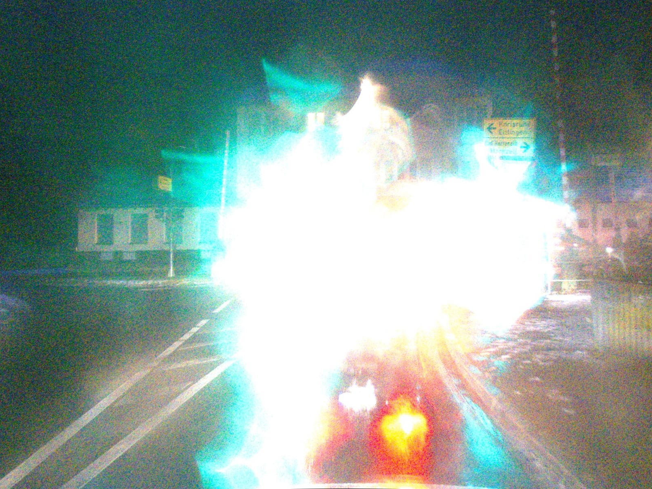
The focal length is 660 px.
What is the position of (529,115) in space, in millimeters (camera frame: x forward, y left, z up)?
(18335, -5733, 3440)

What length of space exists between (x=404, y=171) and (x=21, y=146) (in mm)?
36424

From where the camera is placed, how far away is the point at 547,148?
1911 cm

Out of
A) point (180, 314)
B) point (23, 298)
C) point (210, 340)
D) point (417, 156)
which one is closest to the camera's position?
point (210, 340)

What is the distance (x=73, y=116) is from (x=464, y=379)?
193 feet

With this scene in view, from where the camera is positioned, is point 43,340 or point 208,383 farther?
point 43,340

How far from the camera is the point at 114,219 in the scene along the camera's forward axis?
42665 mm

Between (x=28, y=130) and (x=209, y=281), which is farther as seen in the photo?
(x=28, y=130)

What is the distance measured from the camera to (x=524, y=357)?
802 cm

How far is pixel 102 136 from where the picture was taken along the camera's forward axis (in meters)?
58.1

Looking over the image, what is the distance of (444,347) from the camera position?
30.8ft

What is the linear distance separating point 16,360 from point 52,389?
83.7 inches

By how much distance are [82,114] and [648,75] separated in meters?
58.0

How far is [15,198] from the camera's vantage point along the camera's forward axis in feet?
181

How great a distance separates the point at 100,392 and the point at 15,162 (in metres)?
57.1

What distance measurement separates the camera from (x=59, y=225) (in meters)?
54.0

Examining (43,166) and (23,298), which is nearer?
(23,298)

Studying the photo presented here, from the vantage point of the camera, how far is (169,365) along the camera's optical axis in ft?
27.2

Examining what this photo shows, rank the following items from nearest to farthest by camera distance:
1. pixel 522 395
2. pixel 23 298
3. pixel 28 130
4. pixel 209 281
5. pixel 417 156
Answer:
pixel 522 395 < pixel 23 298 < pixel 209 281 < pixel 417 156 < pixel 28 130

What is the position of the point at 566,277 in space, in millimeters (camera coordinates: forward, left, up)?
(18720, -6903, -896)

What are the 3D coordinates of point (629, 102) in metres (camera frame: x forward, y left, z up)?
(8.74, -4.09, 1.82)

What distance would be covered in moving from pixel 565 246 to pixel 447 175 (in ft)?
72.2

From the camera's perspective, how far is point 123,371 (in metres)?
7.98
